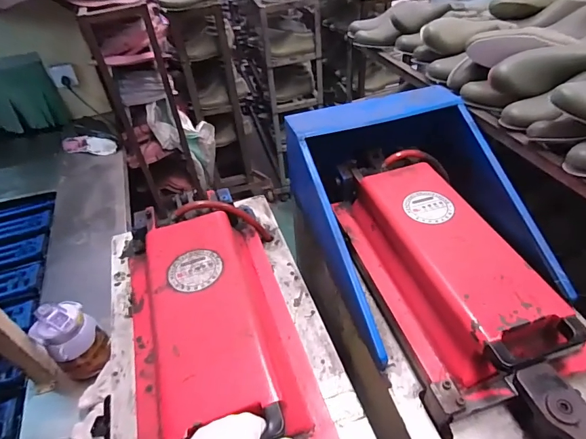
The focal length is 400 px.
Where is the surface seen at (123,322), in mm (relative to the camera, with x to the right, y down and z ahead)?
(-340, 206, 797)

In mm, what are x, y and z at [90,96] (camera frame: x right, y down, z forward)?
(-867, -527, 1699)

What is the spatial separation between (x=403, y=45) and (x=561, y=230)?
669mm

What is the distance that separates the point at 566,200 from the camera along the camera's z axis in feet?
3.445

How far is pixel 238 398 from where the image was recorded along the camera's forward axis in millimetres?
542

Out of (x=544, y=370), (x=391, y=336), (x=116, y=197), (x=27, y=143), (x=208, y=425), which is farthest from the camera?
(x=27, y=143)

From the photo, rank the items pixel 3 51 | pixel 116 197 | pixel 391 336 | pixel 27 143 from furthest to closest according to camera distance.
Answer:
pixel 27 143 > pixel 3 51 > pixel 116 197 > pixel 391 336

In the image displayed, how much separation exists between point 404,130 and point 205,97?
1.208 m

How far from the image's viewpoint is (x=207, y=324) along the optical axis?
625 mm

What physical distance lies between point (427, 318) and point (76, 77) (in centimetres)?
167.3

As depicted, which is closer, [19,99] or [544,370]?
[544,370]

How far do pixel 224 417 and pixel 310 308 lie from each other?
0.305 meters

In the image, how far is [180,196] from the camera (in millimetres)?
900

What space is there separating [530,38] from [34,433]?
1322mm

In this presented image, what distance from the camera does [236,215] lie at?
2.940ft

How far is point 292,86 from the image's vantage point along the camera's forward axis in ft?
6.761

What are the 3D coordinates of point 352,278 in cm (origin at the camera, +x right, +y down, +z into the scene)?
(10.7, 10.7, 71.4)

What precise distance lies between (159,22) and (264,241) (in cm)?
120.7

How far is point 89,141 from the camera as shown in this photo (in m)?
1.522

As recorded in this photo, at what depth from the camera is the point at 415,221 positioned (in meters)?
0.758

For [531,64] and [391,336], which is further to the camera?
[531,64]

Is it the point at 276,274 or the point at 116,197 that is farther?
the point at 116,197

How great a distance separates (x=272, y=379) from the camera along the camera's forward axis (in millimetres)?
562
